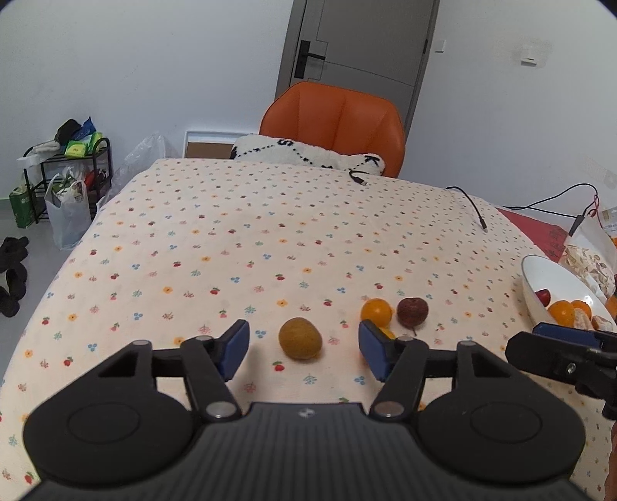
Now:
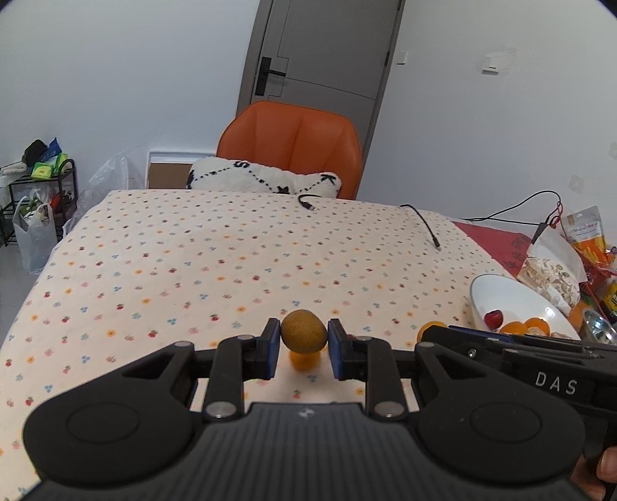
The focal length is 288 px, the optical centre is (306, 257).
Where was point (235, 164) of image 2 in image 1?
[279, 142]
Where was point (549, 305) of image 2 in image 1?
[589, 292]
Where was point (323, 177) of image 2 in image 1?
[367, 158]
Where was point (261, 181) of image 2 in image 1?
[305, 160]
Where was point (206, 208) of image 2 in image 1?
[260, 177]
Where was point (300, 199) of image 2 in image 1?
[351, 174]
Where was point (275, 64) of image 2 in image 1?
[314, 47]
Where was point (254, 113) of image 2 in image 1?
[297, 93]
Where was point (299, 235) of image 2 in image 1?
[355, 207]
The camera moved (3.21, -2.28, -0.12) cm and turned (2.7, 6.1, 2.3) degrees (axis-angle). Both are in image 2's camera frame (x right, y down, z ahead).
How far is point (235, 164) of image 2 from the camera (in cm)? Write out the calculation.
Match in image 1: (279, 142)
Lens distortion: too large to triangulate
Depth by eye: about 82.6 cm
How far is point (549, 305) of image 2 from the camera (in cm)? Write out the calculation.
Match in image 1: (589, 292)
Lens distortion: too large to triangulate
Depth by eye: about 30.2 cm
